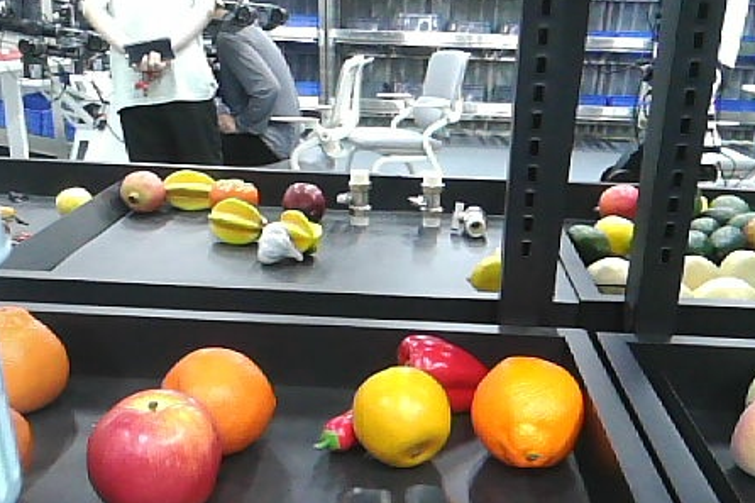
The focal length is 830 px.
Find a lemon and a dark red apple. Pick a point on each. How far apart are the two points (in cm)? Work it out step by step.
Lemon: pixel (402, 415), depth ≈ 67.4 cm
Dark red apple: pixel (303, 198), depth ≈ 146.0 cm
Difference across the image ≈ 35.1 cm
Depth difference = 146.0 - 67.4 = 78.6 cm
Total distance = sqrt(difference across the image^2 + depth difference^2) = sqrt(35.1^2 + 78.6^2) = 86.1 cm
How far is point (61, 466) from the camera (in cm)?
69.4
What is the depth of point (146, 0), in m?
2.775
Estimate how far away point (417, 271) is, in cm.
125.4
